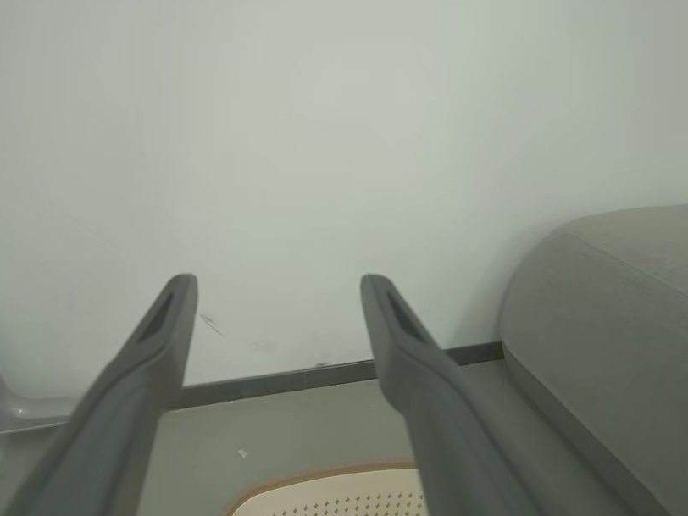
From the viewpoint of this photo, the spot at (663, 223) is 61 centimeters away.
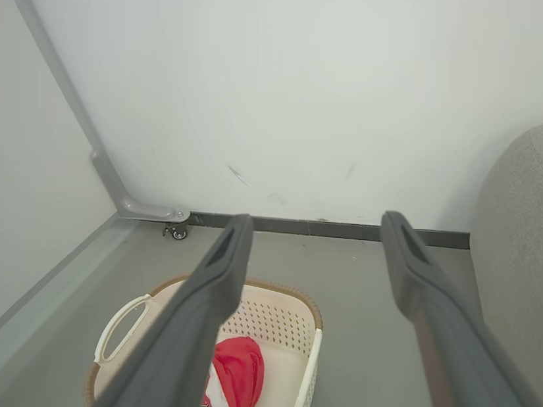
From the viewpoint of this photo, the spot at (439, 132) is 53 centimeters away.
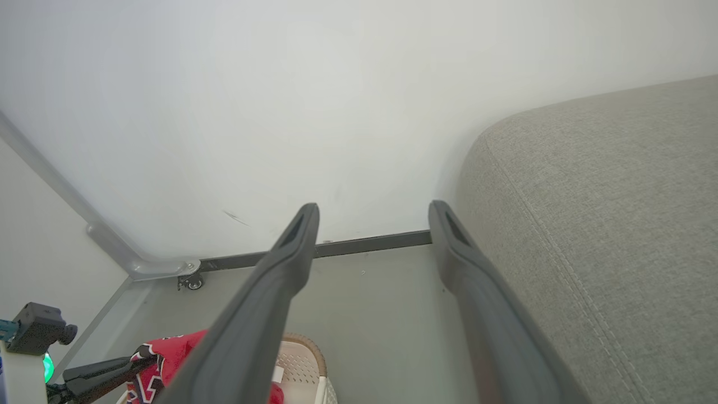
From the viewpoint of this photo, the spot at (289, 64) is 42 centimeters away.
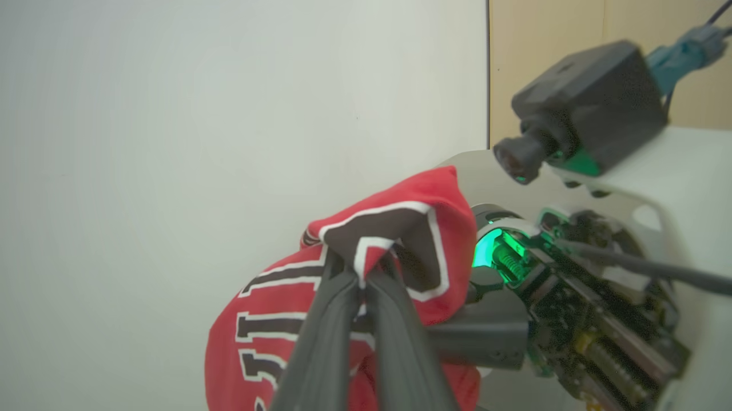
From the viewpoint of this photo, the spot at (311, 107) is 67 centimeters away.
